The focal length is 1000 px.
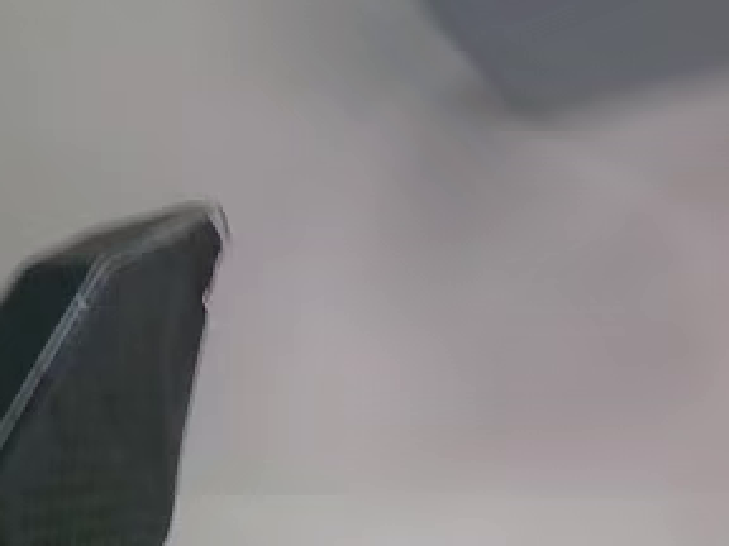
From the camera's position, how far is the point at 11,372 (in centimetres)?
6.9

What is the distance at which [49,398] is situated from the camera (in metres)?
0.068

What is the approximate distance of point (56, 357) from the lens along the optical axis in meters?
0.070

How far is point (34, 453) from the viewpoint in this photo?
6.6cm
